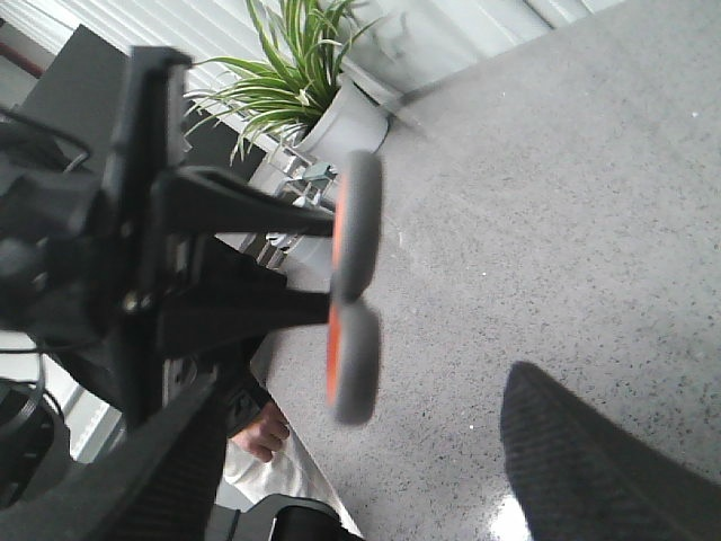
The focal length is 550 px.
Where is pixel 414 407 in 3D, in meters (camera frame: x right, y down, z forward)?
(0.048, 0.144, 0.535)

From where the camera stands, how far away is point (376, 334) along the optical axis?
5.27 inches

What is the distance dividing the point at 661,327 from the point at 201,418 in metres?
0.35

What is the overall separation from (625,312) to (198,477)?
365mm

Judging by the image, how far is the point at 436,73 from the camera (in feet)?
3.31

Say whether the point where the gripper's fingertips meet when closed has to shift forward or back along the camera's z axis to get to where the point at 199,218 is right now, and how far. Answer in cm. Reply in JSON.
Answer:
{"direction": "forward", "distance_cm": 9.6}

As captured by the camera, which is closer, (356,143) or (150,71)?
(150,71)

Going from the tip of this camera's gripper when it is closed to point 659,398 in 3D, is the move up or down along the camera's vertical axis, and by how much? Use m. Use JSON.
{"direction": "down", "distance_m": 0.052}

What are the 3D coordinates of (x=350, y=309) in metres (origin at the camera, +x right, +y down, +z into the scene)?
(-0.003, 0.013, 0.139)

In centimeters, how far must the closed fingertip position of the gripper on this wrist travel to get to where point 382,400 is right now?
48.8

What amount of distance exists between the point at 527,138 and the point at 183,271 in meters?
0.52

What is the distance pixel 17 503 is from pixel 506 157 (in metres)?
0.58

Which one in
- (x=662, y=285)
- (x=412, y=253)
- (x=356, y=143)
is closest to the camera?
(x=662, y=285)

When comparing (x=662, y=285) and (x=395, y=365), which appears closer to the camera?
(x=662, y=285)

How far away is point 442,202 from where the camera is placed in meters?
0.74

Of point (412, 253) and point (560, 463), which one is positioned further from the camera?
point (412, 253)

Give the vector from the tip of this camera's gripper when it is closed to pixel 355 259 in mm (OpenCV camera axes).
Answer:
(-3, -32, 26)

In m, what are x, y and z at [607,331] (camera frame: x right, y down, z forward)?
(0.173, 0.052, 0.395)

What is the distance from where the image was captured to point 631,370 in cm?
36.2

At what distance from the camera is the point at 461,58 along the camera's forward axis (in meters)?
0.94

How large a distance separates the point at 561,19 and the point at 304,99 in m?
0.42

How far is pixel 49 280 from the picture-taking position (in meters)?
0.20

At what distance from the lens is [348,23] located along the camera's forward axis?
3.161ft

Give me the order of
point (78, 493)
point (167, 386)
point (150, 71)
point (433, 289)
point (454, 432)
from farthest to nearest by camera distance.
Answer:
1. point (433, 289)
2. point (454, 432)
3. point (167, 386)
4. point (150, 71)
5. point (78, 493)

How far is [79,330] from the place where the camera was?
0.21 metres

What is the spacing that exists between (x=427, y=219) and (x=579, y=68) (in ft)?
0.84

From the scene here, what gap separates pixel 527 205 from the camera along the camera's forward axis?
1.862 feet
